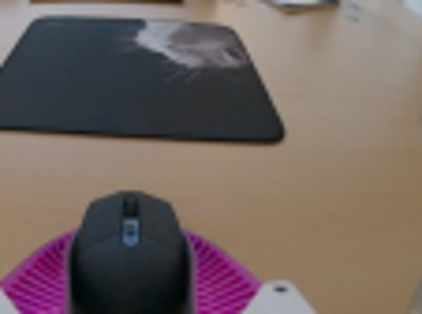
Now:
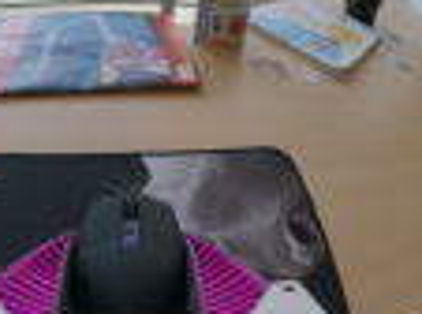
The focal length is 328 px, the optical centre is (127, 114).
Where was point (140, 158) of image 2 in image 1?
[142, 22]
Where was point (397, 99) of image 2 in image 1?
[336, 29]
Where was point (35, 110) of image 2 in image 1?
[82, 5]
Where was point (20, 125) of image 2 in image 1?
[72, 10]
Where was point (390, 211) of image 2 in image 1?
[308, 65]
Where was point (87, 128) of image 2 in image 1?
[113, 12]
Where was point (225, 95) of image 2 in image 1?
[200, 7]
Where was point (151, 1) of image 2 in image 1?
out of view
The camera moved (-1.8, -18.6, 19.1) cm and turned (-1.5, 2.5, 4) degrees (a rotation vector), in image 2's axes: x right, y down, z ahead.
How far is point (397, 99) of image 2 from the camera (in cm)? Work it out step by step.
In image 1: (336, 29)
Lens distortion: too large to triangulate
Estimated depth: about 34.9 cm
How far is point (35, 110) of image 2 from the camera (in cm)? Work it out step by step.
In image 1: (82, 5)
Lens distortion: too large to triangulate
Estimated depth: about 32.4 cm
